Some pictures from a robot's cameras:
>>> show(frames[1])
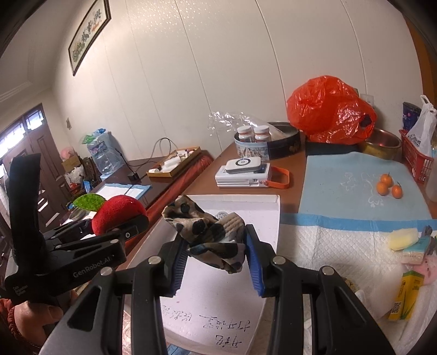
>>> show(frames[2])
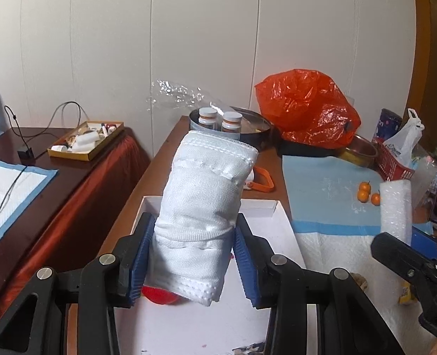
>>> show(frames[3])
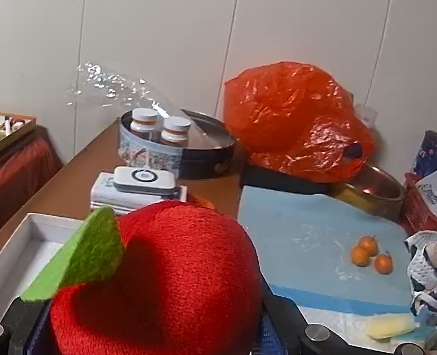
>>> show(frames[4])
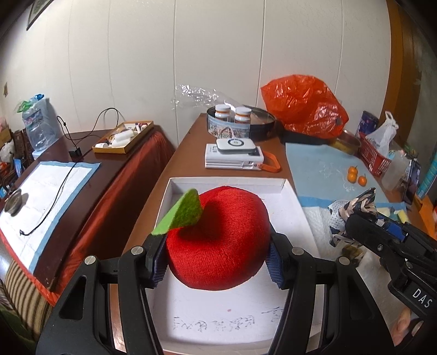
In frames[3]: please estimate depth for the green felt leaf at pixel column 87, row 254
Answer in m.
0.068 m
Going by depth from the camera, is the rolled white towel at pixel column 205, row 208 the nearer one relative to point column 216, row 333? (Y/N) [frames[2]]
Y
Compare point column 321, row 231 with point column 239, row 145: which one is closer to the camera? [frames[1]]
point column 321, row 231
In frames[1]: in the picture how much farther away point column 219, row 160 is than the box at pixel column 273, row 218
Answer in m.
0.306 m
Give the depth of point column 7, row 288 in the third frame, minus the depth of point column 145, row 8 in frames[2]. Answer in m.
-0.257 m
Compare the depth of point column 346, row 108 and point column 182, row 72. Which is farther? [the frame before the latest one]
point column 182, row 72
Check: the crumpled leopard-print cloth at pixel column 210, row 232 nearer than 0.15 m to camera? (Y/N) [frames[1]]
Y
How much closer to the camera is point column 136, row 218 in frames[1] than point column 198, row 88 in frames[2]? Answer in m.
0.538 m
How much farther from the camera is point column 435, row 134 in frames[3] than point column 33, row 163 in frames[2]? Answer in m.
0.246 m
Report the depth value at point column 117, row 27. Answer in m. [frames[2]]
0.627 m
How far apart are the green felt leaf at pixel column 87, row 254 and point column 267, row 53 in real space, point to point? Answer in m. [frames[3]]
0.835 m
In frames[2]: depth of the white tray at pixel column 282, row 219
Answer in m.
0.371 m
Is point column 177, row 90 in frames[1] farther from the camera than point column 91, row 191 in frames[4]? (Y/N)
Y
